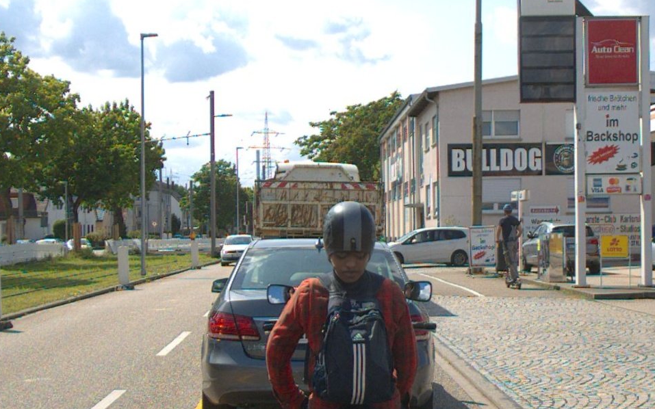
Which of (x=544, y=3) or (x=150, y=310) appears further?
(x=544, y=3)

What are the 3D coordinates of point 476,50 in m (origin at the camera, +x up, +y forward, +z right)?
(4.88, 36.87, 4.97)

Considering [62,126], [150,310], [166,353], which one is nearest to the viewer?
[166,353]

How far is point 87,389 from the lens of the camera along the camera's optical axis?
36.3 ft

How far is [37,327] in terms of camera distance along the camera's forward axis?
18796 millimetres

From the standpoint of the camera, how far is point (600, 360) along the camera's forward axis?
1258 cm

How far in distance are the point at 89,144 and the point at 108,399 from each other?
64.2 metres

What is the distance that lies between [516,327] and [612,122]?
10.1 meters

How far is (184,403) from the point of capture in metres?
10.1

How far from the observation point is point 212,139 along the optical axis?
70059mm

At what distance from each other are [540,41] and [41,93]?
40.2 m

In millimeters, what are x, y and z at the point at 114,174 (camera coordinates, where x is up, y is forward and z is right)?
(1946, 74444, -14270)

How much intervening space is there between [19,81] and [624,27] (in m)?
41.5

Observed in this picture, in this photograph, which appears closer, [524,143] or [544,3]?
[544,3]

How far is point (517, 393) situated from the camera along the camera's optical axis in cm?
1065

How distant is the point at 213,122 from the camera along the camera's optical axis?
230 feet

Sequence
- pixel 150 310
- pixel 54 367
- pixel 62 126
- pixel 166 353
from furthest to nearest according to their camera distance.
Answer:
pixel 62 126, pixel 150 310, pixel 166 353, pixel 54 367

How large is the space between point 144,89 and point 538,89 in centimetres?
2006

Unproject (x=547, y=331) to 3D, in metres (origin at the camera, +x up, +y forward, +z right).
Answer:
(-1.80, 16.32, 3.26)

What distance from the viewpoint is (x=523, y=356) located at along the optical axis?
44.3ft

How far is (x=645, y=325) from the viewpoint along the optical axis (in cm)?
1646

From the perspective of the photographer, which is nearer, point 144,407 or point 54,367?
point 144,407

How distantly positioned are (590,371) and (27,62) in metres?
54.6
